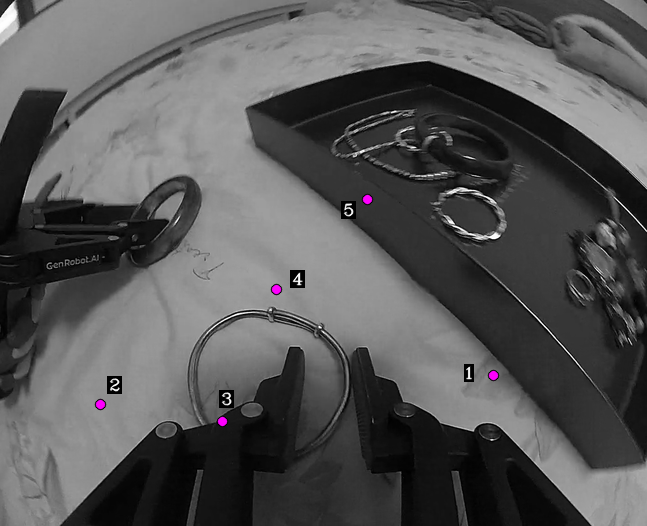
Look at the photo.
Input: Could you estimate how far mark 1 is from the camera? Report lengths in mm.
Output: 89
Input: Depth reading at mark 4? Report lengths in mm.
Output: 126
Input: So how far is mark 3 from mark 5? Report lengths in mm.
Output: 102
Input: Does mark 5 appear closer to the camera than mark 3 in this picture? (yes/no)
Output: no
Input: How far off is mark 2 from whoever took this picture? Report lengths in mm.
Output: 99
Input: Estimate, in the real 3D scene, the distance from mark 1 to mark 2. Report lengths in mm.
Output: 187
